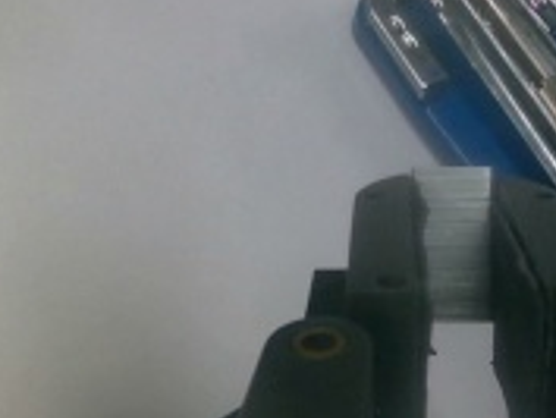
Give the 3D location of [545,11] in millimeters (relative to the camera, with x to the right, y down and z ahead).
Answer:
(80, -60, 195)

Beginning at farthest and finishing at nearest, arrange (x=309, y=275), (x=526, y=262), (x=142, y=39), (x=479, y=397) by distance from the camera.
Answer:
(x=142, y=39) > (x=309, y=275) > (x=479, y=397) > (x=526, y=262)

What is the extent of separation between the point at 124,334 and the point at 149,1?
116 mm

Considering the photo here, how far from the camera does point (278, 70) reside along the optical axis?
0.727 feet

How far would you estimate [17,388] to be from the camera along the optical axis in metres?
0.191

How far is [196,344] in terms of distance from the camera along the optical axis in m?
0.188

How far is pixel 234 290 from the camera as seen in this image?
193 millimetres

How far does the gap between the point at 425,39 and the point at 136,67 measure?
9.5cm

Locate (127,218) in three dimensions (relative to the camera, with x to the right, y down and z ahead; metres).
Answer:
(-0.042, 0.003, 0.208)

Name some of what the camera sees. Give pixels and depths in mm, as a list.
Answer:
- open stapler [513,83]: 176 mm

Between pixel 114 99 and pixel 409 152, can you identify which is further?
pixel 114 99

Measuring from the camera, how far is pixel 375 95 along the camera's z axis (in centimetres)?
21.1

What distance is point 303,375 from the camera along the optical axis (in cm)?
6.5

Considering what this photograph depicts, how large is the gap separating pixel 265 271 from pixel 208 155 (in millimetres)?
42

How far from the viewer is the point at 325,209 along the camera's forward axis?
0.650 feet

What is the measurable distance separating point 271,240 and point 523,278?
0.122 metres

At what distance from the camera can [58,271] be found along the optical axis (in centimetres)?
20.4

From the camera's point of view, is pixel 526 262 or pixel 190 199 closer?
pixel 526 262
